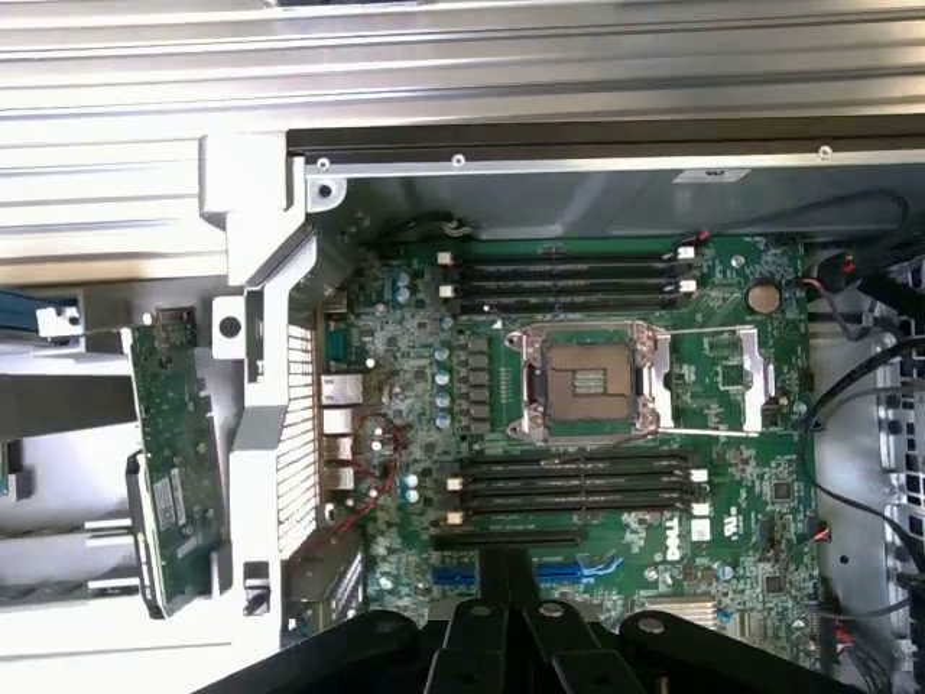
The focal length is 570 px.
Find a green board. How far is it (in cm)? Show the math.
Pixel: (175, 483)
Endpoints: (153, 317), (188, 600)
Size in the image = √((188 - 153)² + (600 - 317)²) = 285 px
Actual size ≈ 15.7 cm
Depth = focal length × actual size / size in the image = 570 × 15.7 / 285 = 31.4 cm
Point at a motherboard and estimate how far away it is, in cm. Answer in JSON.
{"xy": [586, 404], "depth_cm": 35.7}
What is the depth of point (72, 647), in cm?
37.1
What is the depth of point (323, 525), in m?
0.326
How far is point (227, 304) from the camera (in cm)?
22.3
